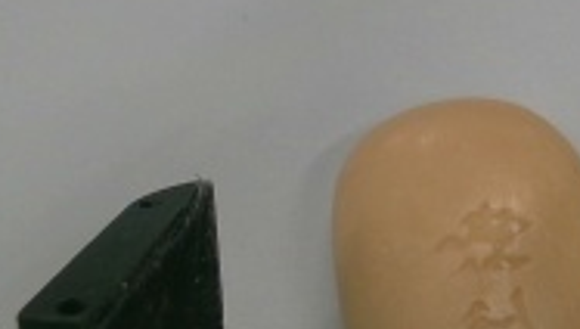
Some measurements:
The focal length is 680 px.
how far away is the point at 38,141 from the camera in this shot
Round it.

About 0.18m

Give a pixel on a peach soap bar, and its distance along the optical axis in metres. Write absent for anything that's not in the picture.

504,324, 0.11m

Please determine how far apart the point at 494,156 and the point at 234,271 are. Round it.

About 0.06m

